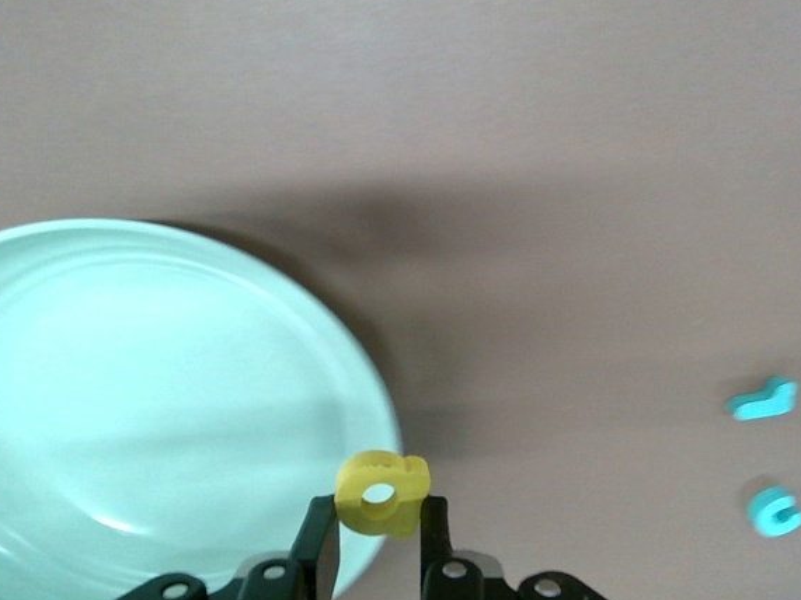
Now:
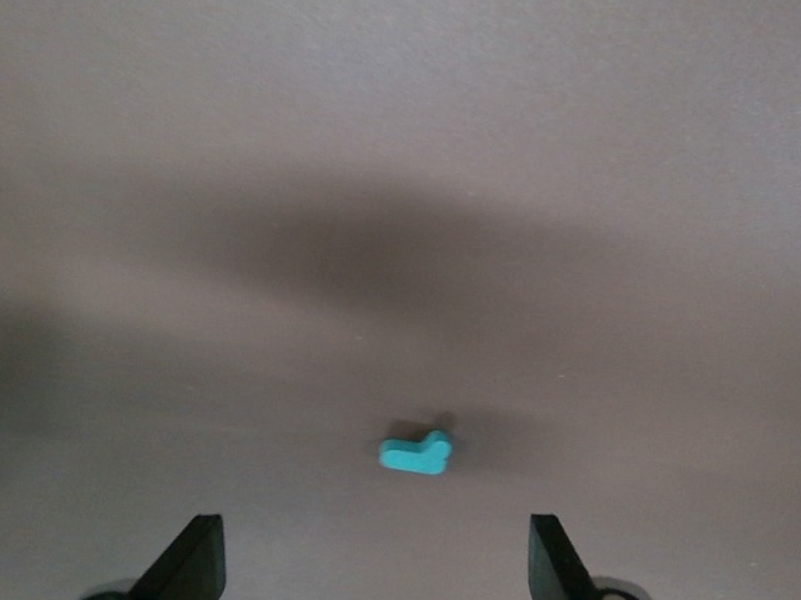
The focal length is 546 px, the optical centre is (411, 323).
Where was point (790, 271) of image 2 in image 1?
out of view
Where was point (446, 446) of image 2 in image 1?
[790, 386]
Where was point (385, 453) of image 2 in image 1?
[738, 409]
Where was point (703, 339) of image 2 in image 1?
out of view
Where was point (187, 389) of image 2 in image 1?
[564, 409]
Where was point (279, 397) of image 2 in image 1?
[639, 391]
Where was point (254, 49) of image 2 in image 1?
[583, 125]
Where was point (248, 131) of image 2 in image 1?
[588, 189]
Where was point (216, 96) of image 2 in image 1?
[559, 171]
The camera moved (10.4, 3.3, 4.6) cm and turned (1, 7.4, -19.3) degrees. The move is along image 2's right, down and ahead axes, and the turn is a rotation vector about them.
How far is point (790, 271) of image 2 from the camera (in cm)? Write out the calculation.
Match in image 1: out of view, so can't triangulate
Depth ≈ 19.7 cm
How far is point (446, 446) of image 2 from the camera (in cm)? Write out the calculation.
Match in image 1: (790, 386)
Lens distortion: small
With the camera's turn undone = (790, 386) rotated by (-1, -7.4, 19.3) degrees = (656, 493)
Shift in x = 656 − 446 = 210 px
Pixels from centre = 656 − 411 = 245 px
Depth = (focal length × move right − pixels from centre × move ahead) / shift = (546 × 10.4 − 245 × 4.6) / 210 = (5678.4 − 1127) / 210 = 4551.4 / 210 = 21.7 cm
